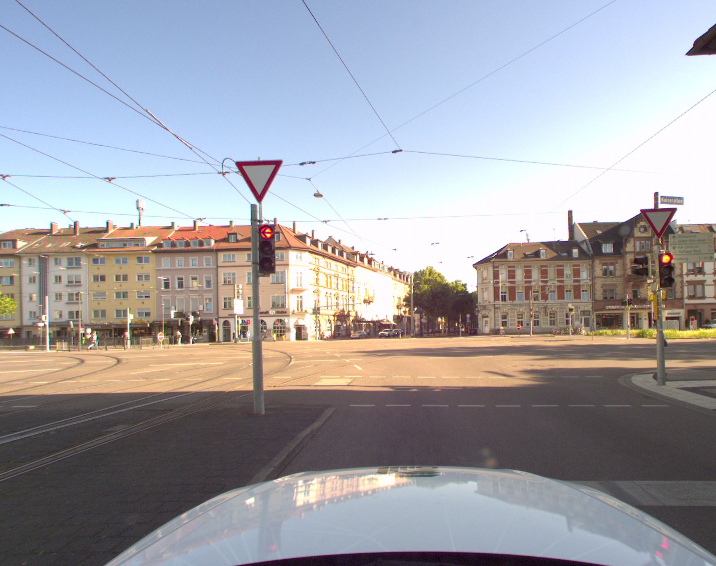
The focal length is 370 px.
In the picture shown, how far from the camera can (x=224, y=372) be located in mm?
12995

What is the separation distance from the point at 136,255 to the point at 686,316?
85.4 metres

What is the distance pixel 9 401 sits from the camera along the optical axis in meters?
8.74

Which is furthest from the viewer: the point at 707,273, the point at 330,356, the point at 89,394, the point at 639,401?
the point at 707,273

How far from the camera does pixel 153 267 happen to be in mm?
63445

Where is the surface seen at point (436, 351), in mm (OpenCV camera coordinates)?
(4300, 3666, 19498)

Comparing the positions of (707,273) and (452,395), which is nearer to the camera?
(452,395)

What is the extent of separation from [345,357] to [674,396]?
1274cm

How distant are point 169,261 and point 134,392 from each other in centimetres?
5913

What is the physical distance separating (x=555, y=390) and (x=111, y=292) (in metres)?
70.3

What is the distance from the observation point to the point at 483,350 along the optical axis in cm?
1972

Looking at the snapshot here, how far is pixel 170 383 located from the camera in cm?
1072

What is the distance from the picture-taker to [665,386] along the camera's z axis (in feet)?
25.1

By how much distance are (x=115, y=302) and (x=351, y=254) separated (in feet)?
134

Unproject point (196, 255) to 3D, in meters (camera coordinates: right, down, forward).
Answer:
(-24.64, -3.82, 62.73)

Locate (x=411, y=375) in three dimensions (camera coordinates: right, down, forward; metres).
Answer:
(1.62, 2.69, 10.67)

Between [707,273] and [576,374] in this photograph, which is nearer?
[576,374]

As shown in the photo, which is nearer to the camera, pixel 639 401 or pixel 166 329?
pixel 639 401

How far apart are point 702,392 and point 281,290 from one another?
56.6 m

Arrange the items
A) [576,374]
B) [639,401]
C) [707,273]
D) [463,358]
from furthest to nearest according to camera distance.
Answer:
[707,273] → [463,358] → [576,374] → [639,401]

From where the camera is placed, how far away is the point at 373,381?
9.66m

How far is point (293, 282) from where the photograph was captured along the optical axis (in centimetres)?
6013

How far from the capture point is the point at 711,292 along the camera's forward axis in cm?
5077
